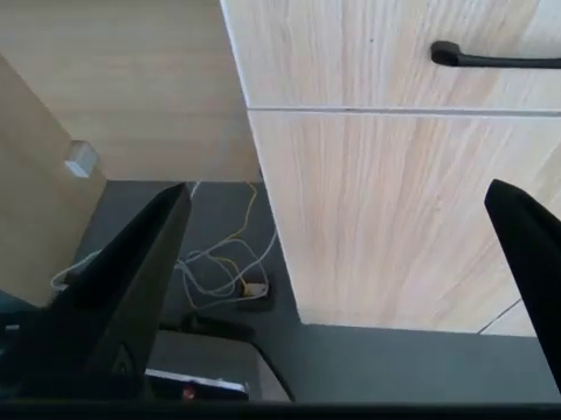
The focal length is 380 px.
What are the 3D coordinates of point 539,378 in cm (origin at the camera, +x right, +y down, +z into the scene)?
(70.8, 46.4, 99.6)

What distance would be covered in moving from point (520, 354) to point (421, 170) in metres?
0.877

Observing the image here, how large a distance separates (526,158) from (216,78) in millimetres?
844

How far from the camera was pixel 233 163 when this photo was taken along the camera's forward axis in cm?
138.9

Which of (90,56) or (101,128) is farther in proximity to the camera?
(101,128)

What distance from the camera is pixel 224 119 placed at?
1.199 meters

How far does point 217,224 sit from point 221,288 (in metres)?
0.238

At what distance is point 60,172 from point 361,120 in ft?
3.981

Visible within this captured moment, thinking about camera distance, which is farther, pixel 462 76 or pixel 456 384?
pixel 456 384

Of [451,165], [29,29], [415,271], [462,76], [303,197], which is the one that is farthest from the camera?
[29,29]

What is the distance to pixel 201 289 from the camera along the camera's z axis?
130.1cm

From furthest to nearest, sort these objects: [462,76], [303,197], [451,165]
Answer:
1. [303,197]
2. [451,165]
3. [462,76]

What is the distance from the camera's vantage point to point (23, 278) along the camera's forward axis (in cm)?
121.1

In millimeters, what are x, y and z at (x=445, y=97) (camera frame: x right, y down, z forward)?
(166, -114, 375)

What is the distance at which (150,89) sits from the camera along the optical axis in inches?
44.53

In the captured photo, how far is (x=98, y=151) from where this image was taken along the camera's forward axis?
4.641 feet

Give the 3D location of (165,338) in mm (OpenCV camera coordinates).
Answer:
(-279, 314, 960)

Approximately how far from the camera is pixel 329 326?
3.809 feet

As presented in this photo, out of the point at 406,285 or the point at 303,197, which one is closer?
the point at 303,197

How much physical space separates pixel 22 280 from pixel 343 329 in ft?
3.169

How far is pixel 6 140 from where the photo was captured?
112.2cm

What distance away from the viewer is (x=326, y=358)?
43.93 inches

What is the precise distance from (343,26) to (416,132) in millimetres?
153
